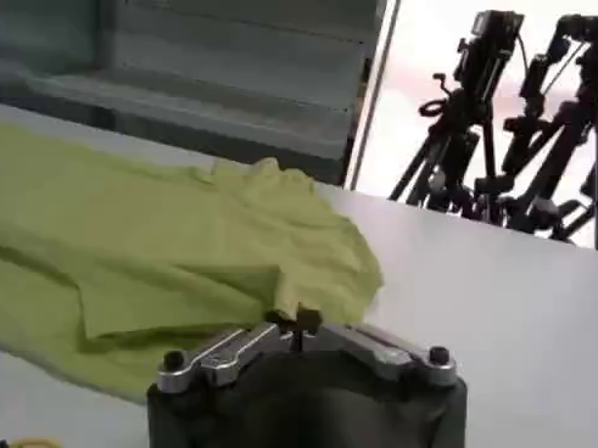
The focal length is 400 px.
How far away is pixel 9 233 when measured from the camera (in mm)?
314

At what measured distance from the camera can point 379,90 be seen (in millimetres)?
1234

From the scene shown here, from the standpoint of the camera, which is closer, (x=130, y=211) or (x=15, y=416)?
(x=15, y=416)

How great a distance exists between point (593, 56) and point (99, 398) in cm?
115.1

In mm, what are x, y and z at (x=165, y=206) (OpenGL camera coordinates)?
(-137, 18, -406)

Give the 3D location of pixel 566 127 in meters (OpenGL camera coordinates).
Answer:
(0.632, 0.228, -0.975)

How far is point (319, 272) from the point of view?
346 mm

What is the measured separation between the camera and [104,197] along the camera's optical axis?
1.323ft

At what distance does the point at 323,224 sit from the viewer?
16.67 inches

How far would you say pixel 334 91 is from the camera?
1257 mm

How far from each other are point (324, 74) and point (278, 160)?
0.299 m

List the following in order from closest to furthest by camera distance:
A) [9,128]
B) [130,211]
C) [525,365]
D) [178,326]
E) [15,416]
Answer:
[15,416]
[178,326]
[525,365]
[130,211]
[9,128]

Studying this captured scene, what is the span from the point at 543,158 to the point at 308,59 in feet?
2.323

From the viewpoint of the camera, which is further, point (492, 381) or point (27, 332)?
point (492, 381)

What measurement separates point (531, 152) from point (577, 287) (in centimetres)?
70.8

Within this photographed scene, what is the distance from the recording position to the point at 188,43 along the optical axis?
1304mm

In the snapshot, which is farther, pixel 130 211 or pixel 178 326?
pixel 130 211

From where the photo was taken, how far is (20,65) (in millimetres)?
1071

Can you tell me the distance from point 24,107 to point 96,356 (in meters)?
1.181

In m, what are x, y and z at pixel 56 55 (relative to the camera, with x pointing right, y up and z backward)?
(-0.726, 0.504, -1.179)

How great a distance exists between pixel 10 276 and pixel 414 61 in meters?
1.203

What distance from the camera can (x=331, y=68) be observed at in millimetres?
1233

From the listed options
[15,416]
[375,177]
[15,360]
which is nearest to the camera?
[15,416]
